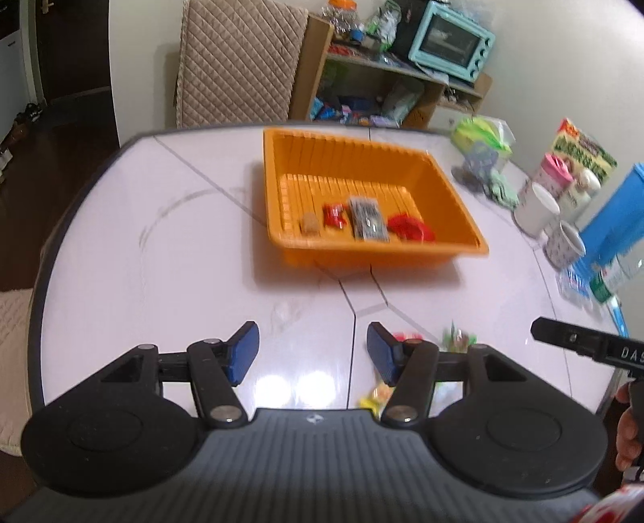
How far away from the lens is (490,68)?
107.7 cm

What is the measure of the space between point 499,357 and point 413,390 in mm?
34

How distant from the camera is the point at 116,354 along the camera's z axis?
0.743ft

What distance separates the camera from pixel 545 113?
2.966 ft

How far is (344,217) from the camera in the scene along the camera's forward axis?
0.40 m

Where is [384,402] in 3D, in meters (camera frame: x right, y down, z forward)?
(0.064, 0.137, 0.249)

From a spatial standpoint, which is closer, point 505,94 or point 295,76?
point 295,76

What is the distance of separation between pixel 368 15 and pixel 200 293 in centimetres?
140.4

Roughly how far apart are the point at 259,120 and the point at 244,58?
267 millimetres

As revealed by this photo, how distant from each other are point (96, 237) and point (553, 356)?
26.31 inches

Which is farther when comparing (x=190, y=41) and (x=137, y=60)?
(x=137, y=60)

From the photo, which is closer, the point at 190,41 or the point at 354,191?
the point at 354,191

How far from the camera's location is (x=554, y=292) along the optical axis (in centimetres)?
43.3

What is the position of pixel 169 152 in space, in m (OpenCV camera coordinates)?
(-0.231, -0.162, 0.416)

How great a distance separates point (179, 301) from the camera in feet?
0.91

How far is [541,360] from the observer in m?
0.33

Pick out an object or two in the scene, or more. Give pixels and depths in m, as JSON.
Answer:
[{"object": "silver packet", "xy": [367, 219], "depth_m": 0.377}, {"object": "larger red packet", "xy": [411, 229], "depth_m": 0.389}, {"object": "small red candy", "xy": [334, 215], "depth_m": 0.378}, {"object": "small tan snack", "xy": [309, 222], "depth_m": 0.366}]

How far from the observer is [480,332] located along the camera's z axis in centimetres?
34.0
